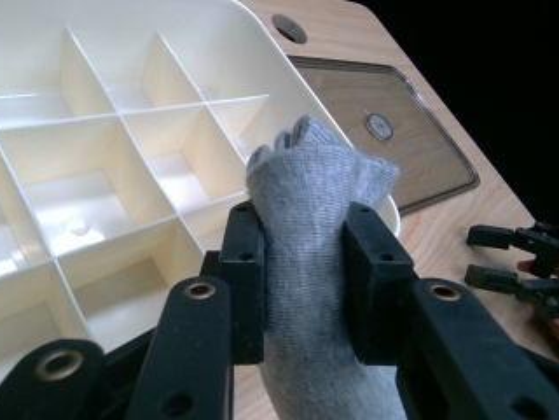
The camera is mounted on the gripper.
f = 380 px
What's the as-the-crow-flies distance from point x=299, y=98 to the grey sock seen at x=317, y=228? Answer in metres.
0.202 metres

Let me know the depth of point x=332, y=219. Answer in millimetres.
99 millimetres

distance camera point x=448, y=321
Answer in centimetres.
6.8 centimetres

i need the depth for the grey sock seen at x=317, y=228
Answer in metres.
0.097 metres

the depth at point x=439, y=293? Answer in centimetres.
7.8 centimetres

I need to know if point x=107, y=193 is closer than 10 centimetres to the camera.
nope

